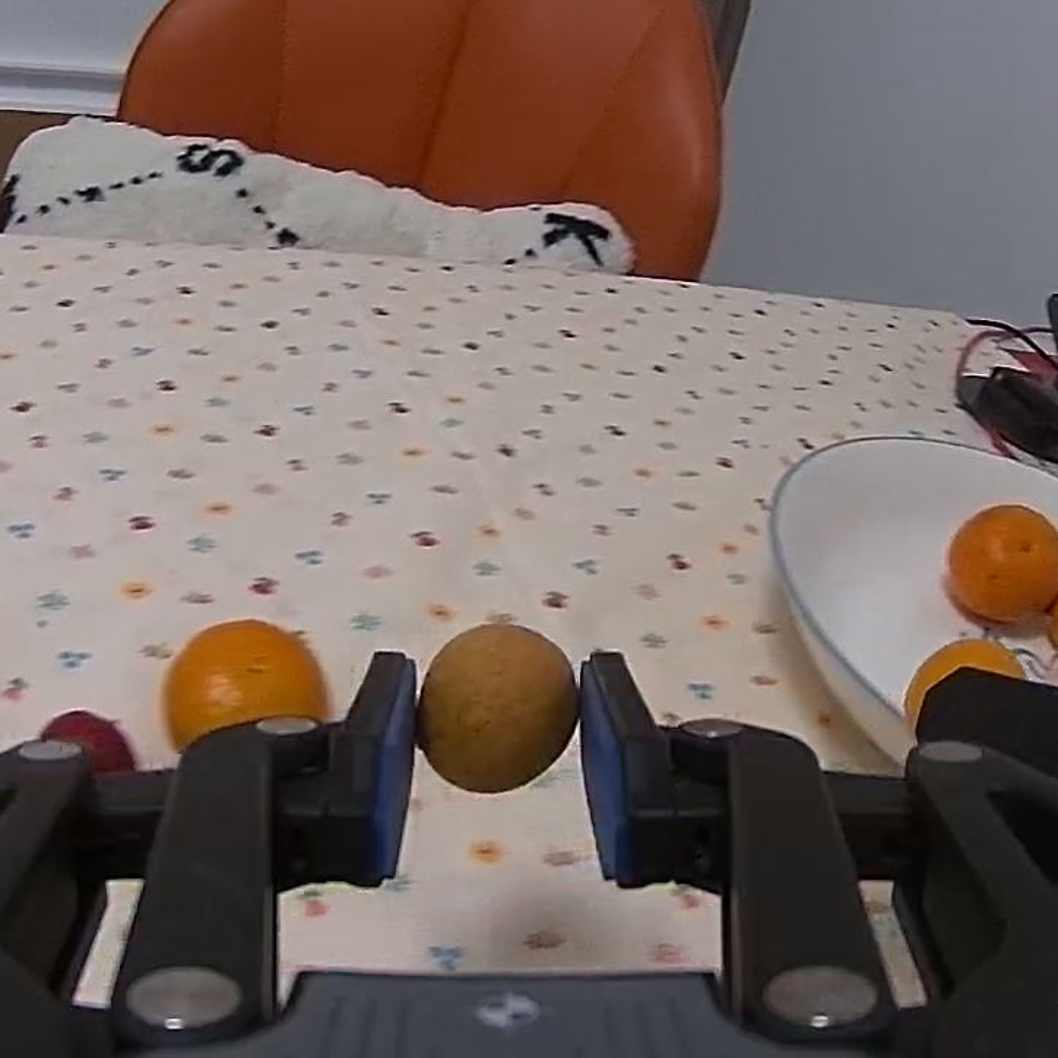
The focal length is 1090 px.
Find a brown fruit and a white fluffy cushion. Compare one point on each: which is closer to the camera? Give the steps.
Brown fruit: pixel (501, 700), depth ≈ 14.4 cm
White fluffy cushion: pixel (88, 173), depth ≈ 74.3 cm
Compare the depths: 14.4 < 74.3
Answer: brown fruit
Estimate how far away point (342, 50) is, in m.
0.832
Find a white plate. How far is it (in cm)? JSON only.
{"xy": [867, 516], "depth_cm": 37.3}
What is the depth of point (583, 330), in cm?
51.8
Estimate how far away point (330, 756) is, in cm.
10.9
